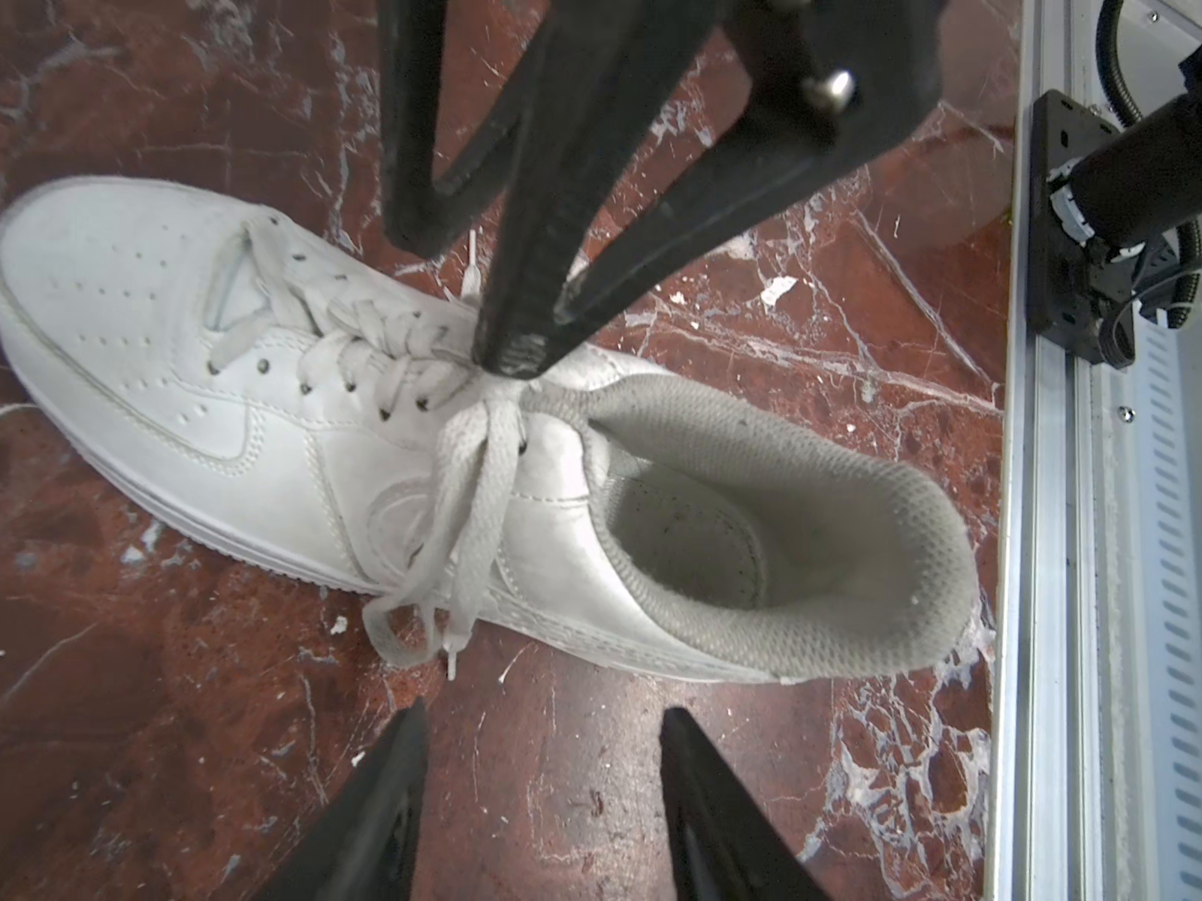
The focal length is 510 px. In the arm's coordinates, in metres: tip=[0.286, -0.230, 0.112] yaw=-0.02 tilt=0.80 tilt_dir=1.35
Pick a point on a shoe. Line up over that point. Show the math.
Shoe: at (599, 508)
Where the gripper would land: (484, 683)
Gap right in the image ≈ 0.016 m
Gap up in the image ≈ 0.042 m
Image right, in the arm's axes = (cos(yaw), sin(yaw)) = (cos(-0.02), sin(-0.02)) = (1.000, -0.020)
Image up, in the arm's axes = (-sin(yaw), cos(yaw)) = (0.020, 1.000)
Move = gap right × image right + gap up × image up = 0.016 × (1.000, -0.020) + 0.042 × (0.020, 1.000) = (0.017, 0.042) m
Goal = tip + move = (0.286, -0.230) + (0.017, 0.042) = (0.303, -0.188) m
Length of the move = √(0.017² + 0.042²) = 0.045 m
Lined up before moving (within 0.02 m)? 0.045 ≥ 0.02, so no
